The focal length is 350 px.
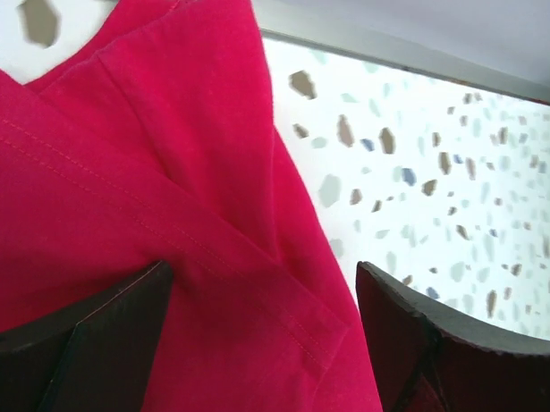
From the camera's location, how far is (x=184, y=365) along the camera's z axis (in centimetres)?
14.2

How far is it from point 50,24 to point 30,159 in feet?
0.192

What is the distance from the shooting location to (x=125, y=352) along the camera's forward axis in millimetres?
103

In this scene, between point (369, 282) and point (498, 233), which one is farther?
point (498, 233)

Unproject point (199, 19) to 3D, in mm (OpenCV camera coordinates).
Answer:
(-32, -80, 150)

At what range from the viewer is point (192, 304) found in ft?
0.486

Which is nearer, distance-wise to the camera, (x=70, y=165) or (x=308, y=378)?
(x=70, y=165)

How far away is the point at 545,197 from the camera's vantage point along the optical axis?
388 millimetres

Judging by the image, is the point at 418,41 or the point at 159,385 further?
the point at 418,41

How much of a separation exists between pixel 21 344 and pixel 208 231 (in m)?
0.087

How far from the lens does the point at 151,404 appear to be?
0.440ft

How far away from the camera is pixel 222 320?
0.497ft

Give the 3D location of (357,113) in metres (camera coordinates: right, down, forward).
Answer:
(0.054, -0.061, 0.229)

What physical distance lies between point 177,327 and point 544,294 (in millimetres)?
407

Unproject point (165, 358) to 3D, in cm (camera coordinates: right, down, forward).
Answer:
(-4.4, 6.2, 13.9)

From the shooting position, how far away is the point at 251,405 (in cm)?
15.3

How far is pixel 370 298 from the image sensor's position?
124mm

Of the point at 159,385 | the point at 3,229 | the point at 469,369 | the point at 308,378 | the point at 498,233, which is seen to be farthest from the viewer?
the point at 498,233

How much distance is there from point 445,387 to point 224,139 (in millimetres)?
122

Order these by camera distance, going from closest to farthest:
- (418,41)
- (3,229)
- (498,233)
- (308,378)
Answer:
1. (3,229)
2. (308,378)
3. (418,41)
4. (498,233)

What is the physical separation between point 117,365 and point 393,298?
0.266ft

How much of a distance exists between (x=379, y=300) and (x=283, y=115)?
12.1 cm

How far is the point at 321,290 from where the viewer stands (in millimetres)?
173
